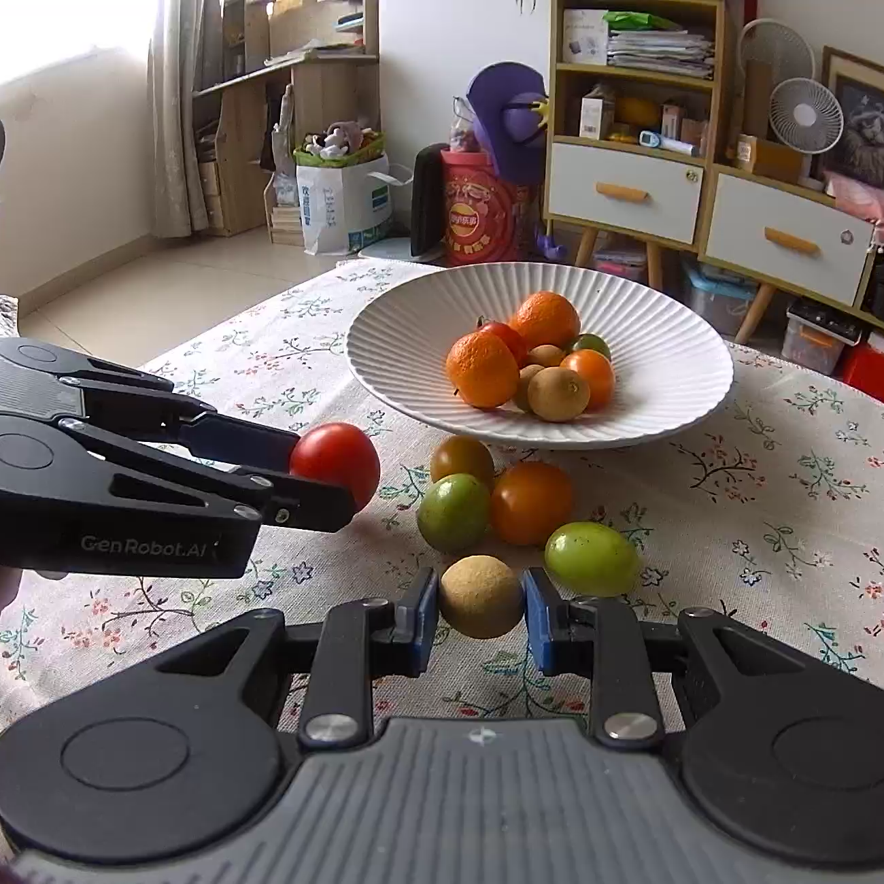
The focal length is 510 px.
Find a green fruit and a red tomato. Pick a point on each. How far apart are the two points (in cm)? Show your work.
Green fruit: pixel (591, 558), depth ≈ 16.8 cm
Red tomato: pixel (335, 463), depth ≈ 18.0 cm
Difference across the image ≈ 9.6 cm
Depth difference = 18.0 - 16.8 = 1.2 cm
Straight-line distance = √(difference across the image² + depth difference²) = √(9.6² + 1.2²) = 9.7 cm
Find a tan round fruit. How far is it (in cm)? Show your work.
Pixel: (481, 597)
Opposite edges: (481, 555), (481, 639)
Size in pixels = 639 - 555 = 84 px
Actual size ≈ 2.2 cm
Distance from the camera = focal length × actual size / size in pixels = 510 × 2.2 / 84 = 13.4 cm
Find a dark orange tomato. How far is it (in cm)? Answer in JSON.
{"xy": [462, 462], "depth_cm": 20.8}
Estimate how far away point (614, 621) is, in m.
0.087
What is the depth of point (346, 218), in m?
1.380
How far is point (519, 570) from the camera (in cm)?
18.9
